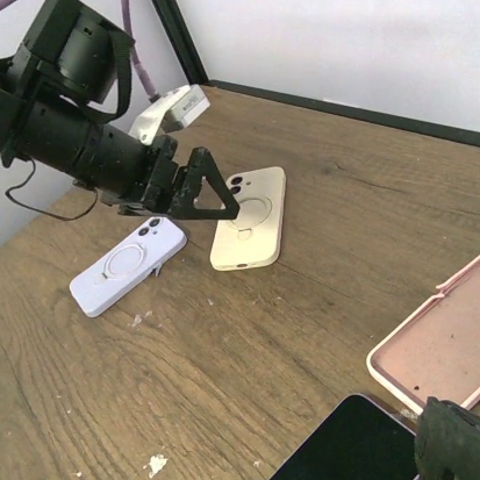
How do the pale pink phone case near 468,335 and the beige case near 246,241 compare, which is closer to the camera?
The pale pink phone case.

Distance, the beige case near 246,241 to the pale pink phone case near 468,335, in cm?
23.0 cm.

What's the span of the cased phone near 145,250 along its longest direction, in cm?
15.0 cm.

